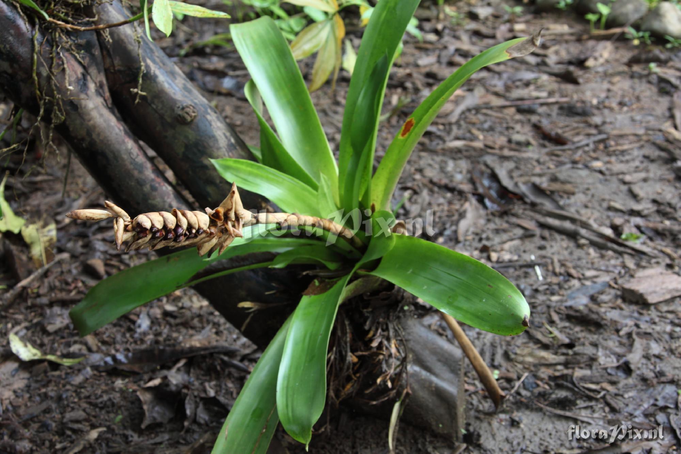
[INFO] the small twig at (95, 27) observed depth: 23.1 in
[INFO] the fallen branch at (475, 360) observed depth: 27.4 in
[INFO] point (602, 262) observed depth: 34.1 in
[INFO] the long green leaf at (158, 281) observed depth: 24.8 in
